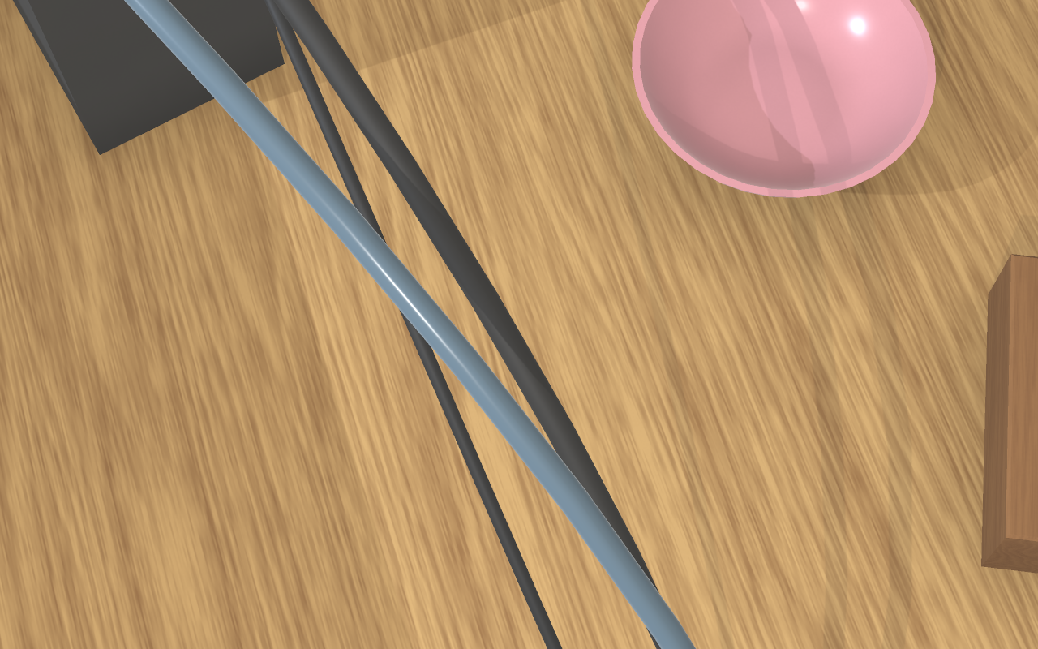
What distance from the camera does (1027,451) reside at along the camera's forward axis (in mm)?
588

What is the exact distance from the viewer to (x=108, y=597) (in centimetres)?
60.9

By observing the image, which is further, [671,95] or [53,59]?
[671,95]

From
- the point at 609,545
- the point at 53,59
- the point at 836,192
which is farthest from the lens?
the point at 836,192

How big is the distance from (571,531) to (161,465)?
0.483 ft

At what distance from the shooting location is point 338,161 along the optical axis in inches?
15.98

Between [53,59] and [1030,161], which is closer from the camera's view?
[53,59]

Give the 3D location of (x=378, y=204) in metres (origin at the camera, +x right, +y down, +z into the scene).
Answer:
(-0.053, -0.046, 0.669)

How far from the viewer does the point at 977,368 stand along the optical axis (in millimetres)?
640

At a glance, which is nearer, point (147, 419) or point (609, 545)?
point (609, 545)

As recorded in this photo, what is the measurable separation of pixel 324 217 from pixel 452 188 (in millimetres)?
354

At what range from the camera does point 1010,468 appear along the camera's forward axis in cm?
58.6

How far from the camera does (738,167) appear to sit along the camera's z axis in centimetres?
66.5

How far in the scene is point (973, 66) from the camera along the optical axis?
69.1cm

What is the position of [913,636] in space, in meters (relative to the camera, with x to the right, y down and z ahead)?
(0.134, 0.106, 0.601)

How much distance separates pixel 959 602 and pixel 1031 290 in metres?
0.110

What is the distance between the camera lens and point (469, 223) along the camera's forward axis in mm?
665

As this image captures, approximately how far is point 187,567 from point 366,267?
32.0cm

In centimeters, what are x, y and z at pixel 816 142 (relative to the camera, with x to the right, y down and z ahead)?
(11.3, -6.9, 67.3)

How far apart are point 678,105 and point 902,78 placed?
8.5 centimetres

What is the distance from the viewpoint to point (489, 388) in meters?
0.324

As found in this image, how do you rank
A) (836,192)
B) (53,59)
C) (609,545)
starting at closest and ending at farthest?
1. (609,545)
2. (53,59)
3. (836,192)

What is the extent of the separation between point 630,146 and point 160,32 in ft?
1.234
